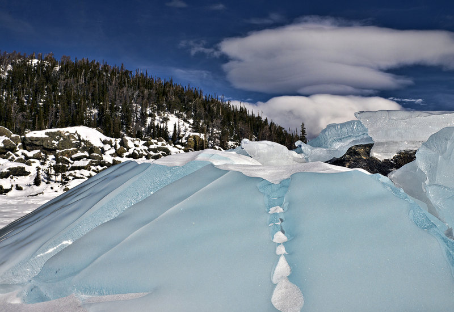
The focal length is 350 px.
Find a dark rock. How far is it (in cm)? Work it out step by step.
Position in the image: (371, 162)
Edge pixels: (327, 161), (412, 160)
Size in the image = √((412 - 327)² + (161 - 160)²) = 85 px
Actual size ≈ 117.1 cm
Distance from the camera = focal length · actual size / size in the image = 350 · 117.1 / 85 = 482.2 cm
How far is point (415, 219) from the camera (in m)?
2.944
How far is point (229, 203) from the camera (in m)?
3.430
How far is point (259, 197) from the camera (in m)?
3.412
